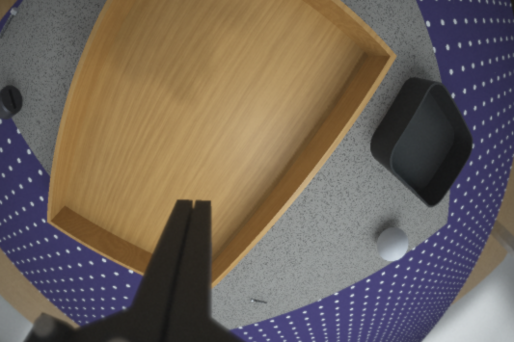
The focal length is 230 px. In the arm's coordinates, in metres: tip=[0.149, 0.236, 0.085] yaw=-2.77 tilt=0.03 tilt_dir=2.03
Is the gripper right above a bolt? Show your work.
Bolt: pixel (4, 106)
Going straight down, the gripper lands at: (213, 133)
Gap right in the image: about -0.193 m
Gap up in the image: about 0.040 m
Image right, in the arm's axes = (cos(yaw), sin(yaw)) = (cos(-2.77), sin(-2.77)) = (-0.932, -0.363)
Image up, in the arm's axes = (-sin(yaw), cos(yaw)) = (0.363, -0.932)
Move = gap right * image right + gap up * image up = -0.193 * (-0.932, -0.363) + 0.040 * (0.363, -0.932) = (0.194, 0.033) m
New position = tip + move = (0.149, 0.236) + (0.194, 0.033) = (0.343, 0.269) m
Length of the move = sqrt(0.194^2 + 0.033^2) = 0.197 m
Lined up (within 0.02 m)? 0.197 >= 0.02, so no
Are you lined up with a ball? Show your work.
Ball: pixel (392, 244)
Going straight down, the gripper lands at: (213, 133)
Gap right in the image: about 0.190 m
Gap up in the image: about -0.101 m
Image right, in the arm's axes = (cos(yaw), sin(yaw)) = (cos(-2.77), sin(-2.77)) = (-0.932, -0.363)
Image up, in the arm's axes = (-sin(yaw), cos(yaw)) = (0.363, -0.932)
Move = gap right * image right + gap up * image up = 0.190 * (-0.932, -0.363) + (-0.101) * (0.363, -0.932) = (-0.214, 0.025) m
New position = tip + move = (0.149, 0.236) + (-0.214, 0.025) = (-0.065, 0.261) m
Length of the move = sqrt((-0.214)^2 + 0.025^2) = 0.215 m
Lined up (within 0.02 m)? 0.215 >= 0.02, so no
